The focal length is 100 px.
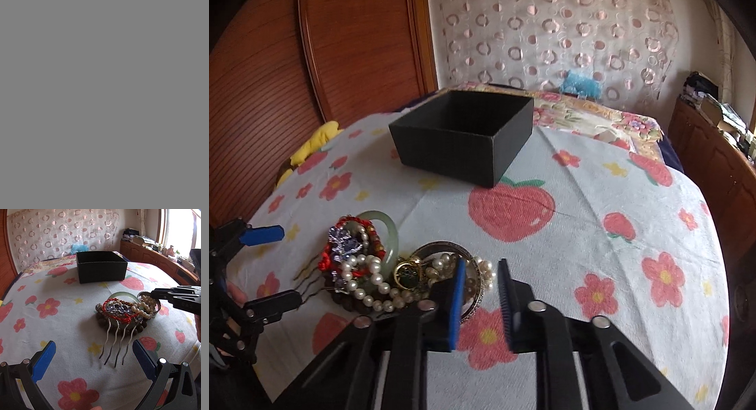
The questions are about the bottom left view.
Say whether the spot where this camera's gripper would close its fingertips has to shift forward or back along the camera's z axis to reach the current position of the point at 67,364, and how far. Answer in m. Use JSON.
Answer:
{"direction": "back", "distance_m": 0.021}

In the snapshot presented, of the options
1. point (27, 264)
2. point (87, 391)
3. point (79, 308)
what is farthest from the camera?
point (27, 264)

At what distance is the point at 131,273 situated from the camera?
30.2 cm

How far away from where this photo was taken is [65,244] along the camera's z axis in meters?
1.541

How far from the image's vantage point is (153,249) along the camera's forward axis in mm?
1302

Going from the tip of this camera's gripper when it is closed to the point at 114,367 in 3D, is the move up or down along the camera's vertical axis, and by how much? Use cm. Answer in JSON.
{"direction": "down", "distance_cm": 3.6}

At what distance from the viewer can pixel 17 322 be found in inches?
5.63

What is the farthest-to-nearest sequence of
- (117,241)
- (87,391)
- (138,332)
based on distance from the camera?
1. (117,241)
2. (138,332)
3. (87,391)

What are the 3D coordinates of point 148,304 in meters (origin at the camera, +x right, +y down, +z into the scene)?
(0.099, -0.010, 0.177)

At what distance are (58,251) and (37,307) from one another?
2.003 metres

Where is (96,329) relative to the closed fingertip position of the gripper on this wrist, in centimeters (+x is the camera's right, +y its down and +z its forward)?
(0.3, -0.9, 2.2)

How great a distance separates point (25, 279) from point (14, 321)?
8.57 inches

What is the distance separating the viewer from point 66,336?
13.7cm

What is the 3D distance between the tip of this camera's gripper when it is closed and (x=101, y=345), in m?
0.016

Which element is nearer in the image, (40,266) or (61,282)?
(61,282)

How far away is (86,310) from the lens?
0.175m

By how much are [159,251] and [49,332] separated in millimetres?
1977

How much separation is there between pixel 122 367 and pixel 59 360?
8.8 cm

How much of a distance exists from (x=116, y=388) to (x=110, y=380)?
0.014 meters

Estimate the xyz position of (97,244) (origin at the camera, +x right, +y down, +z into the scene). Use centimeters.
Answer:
(-3.5, -142.5, 174.8)

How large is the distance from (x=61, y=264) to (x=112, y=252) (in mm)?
1006

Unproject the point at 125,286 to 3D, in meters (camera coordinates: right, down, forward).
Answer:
(0.066, -0.059, 0.238)

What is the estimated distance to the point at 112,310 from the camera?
0.147m

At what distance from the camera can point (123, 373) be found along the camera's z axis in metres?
0.104

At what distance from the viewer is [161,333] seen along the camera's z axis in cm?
14.9

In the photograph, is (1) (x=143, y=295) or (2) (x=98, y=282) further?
(2) (x=98, y=282)

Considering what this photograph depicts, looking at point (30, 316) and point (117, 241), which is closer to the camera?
point (30, 316)
